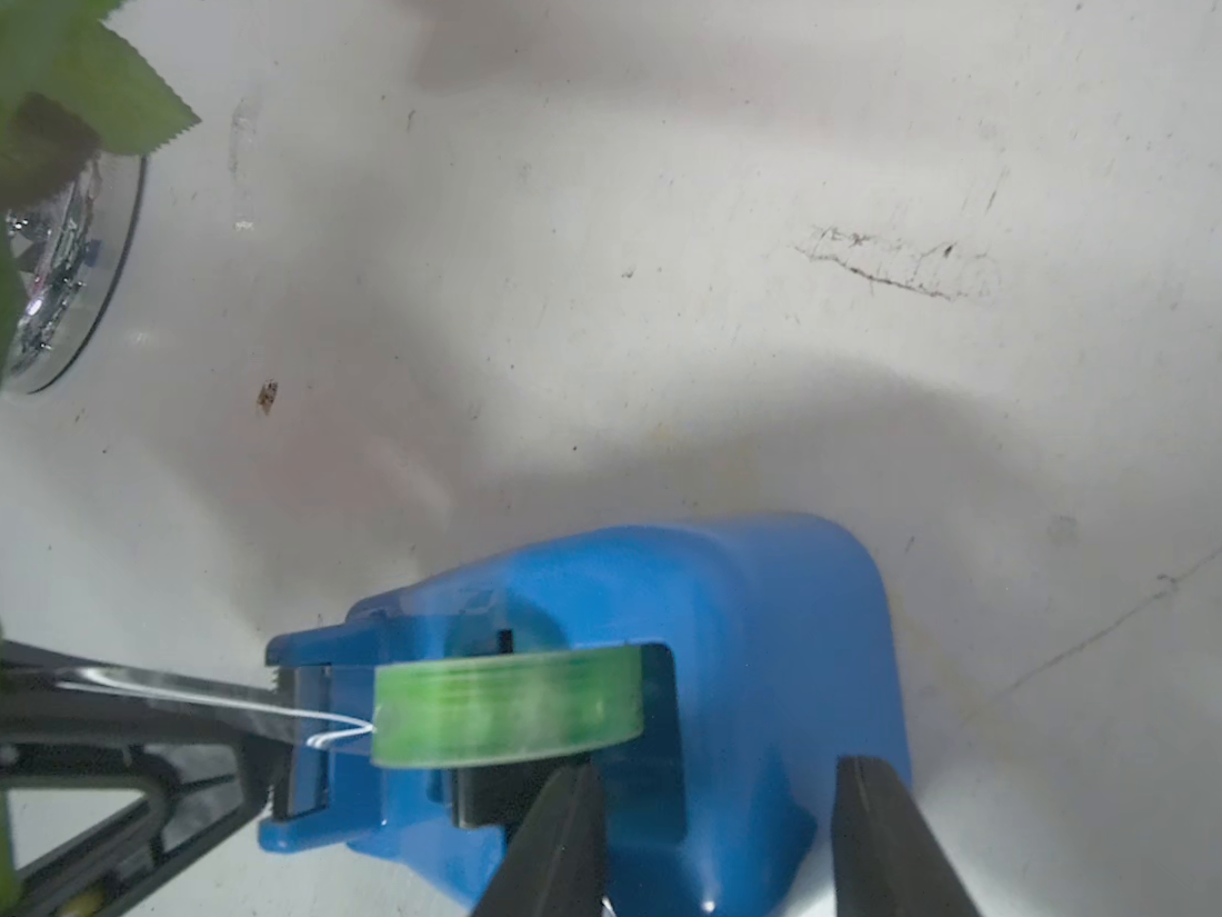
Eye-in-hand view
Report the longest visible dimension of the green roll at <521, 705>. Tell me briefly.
It's about 33 mm long.
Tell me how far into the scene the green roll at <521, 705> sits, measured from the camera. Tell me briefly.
Looks like 89 mm.
